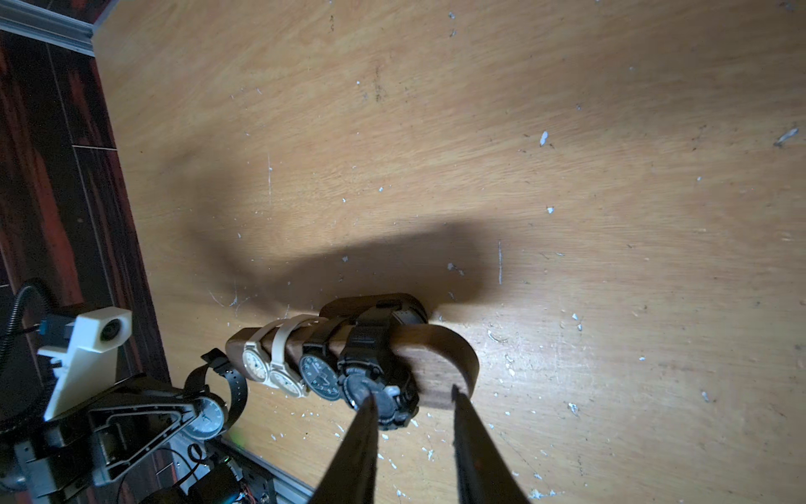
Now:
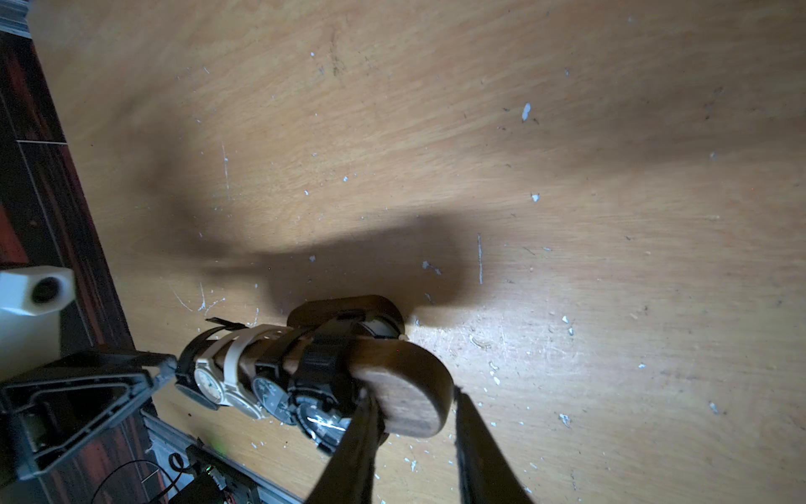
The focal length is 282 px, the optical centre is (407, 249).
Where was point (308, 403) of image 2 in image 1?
[357, 373]
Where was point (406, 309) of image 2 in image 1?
[430, 306]
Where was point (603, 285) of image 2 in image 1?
[609, 287]
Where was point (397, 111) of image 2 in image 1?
[431, 133]
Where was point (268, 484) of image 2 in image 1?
[284, 476]
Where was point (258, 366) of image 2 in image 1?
[306, 346]
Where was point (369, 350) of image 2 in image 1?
[408, 332]
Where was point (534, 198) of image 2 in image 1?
[549, 210]
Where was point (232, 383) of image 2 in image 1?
[279, 363]
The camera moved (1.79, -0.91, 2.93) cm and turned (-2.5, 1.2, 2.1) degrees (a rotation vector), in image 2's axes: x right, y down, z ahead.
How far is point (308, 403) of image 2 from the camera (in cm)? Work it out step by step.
Match in image 1: (357, 373)
Lens distortion: small, but non-square pixels can throw off triangulation
Depth ≈ 13.8 cm
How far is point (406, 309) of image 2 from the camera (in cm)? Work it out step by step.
Match in image 1: (430, 306)
Lens distortion: small
Corrected for the turn = (430, 306) rotated by (2.5, -1.2, -2.1) degrees = (426, 292)
Disparity in x = 426 - 406 = 20 px
Pixels from centre = 426 - 407 = 19 px
Depth = (focal length × move right - pixels from centre × move ahead) / disparity = (282 × 1.79 - 19 × 2.93) / 20 = (504.78 - 55.67) / 20 = 449.11 / 20 = 22.5 cm
